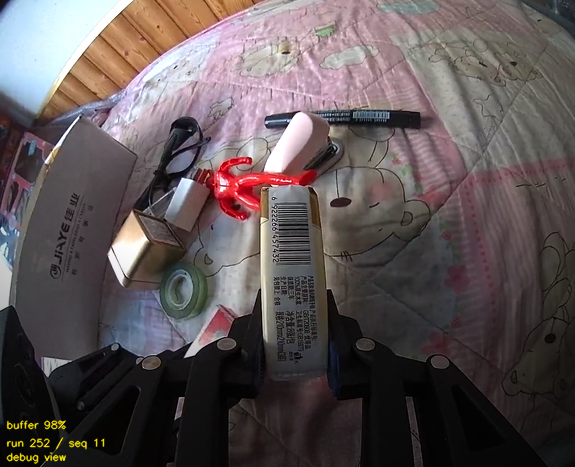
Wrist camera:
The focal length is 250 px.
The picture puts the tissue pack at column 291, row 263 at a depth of 9 cm.
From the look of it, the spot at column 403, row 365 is 7 cm from the camera.
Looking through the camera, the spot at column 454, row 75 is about 16 cm away.
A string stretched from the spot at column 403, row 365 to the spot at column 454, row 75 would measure 25 cm.
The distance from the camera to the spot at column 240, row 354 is 8 cm.
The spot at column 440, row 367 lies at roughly 6 cm from the camera.
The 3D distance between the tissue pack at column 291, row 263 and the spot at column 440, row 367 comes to 7 cm.
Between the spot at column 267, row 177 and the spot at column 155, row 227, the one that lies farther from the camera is the spot at column 155, row 227.
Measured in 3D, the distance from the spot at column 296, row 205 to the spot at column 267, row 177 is 8 cm.
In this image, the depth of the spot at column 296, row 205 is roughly 10 cm.
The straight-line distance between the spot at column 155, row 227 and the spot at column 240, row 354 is 16 cm.
